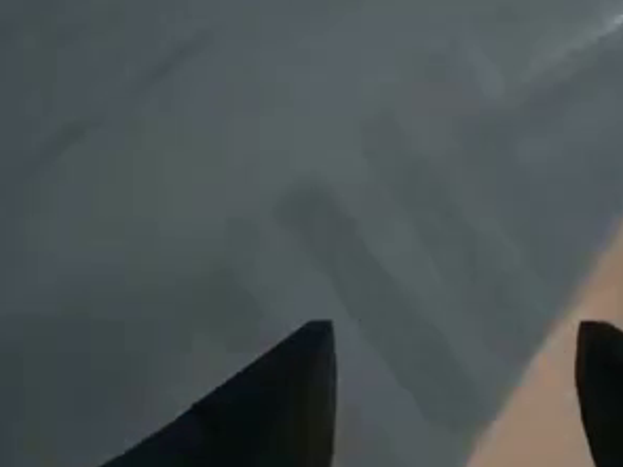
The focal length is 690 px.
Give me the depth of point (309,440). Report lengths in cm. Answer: 8.4 cm
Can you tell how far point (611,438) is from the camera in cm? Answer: 8.7 cm
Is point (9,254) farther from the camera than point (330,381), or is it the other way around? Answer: Point (9,254)
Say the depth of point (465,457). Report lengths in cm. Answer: 22.7 cm
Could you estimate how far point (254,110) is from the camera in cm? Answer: 19.0 cm
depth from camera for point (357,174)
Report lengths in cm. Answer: 20.8 cm
